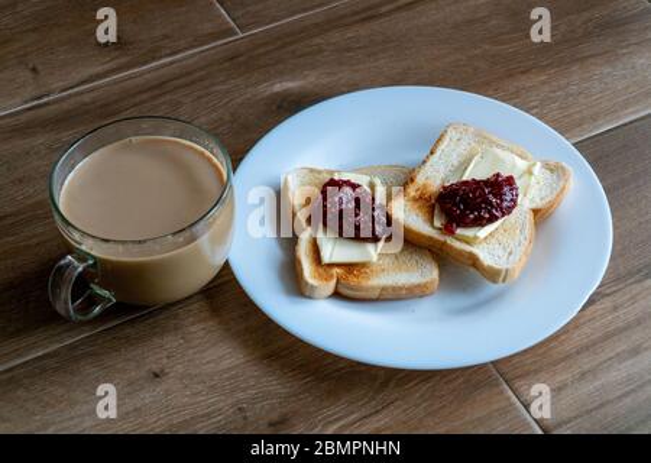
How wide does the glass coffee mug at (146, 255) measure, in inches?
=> 5 in
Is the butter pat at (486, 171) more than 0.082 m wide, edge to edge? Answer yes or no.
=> No
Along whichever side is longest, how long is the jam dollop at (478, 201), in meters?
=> 0.05 m
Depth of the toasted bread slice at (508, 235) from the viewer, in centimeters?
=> 86 cm
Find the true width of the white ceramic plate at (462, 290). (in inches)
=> 10 in
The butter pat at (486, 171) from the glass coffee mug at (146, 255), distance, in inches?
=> 10 in
